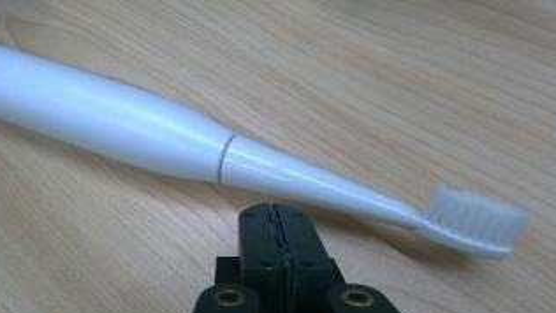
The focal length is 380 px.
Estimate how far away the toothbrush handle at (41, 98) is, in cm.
12.5
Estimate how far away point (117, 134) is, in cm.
11.7
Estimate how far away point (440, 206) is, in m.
0.106
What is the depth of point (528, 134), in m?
0.124
